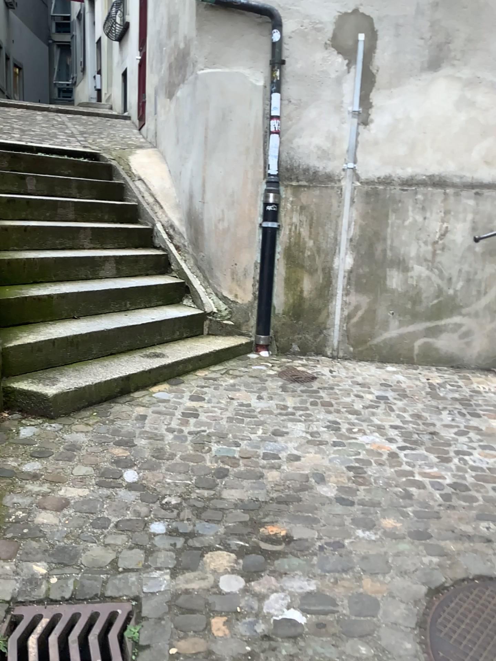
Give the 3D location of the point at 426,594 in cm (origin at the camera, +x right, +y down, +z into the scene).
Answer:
(58, 87, 177)

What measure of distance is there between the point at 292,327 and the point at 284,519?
212 cm

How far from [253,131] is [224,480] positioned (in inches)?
104

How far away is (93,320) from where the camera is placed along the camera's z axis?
355cm

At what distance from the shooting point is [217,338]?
4020 mm

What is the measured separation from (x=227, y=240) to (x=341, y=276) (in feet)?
2.94

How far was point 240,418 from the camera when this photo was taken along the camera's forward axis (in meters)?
3.01

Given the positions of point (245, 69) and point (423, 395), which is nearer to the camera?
point (423, 395)

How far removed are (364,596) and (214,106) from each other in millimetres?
3530

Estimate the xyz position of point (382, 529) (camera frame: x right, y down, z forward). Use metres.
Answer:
(0.52, 0.79, 2.11)

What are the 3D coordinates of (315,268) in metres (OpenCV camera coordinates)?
(0.51, -0.41, 4.07)

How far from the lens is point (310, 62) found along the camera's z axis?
3.94 metres

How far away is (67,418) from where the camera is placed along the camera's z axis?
9.22 ft

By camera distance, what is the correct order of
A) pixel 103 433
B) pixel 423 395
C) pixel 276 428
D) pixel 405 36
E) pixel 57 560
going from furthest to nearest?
pixel 405 36 > pixel 423 395 > pixel 276 428 > pixel 103 433 > pixel 57 560

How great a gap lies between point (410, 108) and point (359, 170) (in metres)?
0.56

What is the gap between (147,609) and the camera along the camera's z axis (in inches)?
66.3

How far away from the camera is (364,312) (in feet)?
13.4

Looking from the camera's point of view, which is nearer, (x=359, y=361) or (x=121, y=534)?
(x=121, y=534)

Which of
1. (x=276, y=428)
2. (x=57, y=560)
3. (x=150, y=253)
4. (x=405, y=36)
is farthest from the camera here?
(x=150, y=253)

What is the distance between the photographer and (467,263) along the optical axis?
3.98 meters

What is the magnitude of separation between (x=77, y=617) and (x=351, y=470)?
1345mm

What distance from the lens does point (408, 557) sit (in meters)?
1.95

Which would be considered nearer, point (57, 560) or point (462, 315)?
point (57, 560)
